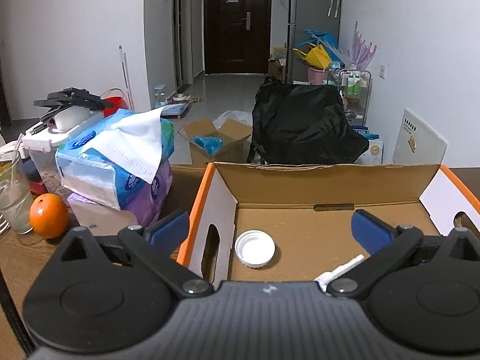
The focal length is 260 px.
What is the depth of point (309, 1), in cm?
236.7
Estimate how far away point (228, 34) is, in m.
4.075
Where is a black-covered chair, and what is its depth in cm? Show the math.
Pixel: (306, 123)
Endpoints: (252, 121), (353, 129)
Apparent size = sqrt((353 - 252)**2 + (129 - 121)**2) = 101 px
Physical size ~ 50.9 cm
Distance from the camera = focal length * physical size / apparent size = 260 * 50.9 / 101 = 131.0 cm
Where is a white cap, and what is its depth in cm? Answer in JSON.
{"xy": [254, 249], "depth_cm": 25.6}
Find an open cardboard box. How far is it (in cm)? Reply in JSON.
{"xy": [327, 181], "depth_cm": 31.9}
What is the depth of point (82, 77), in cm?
215.0
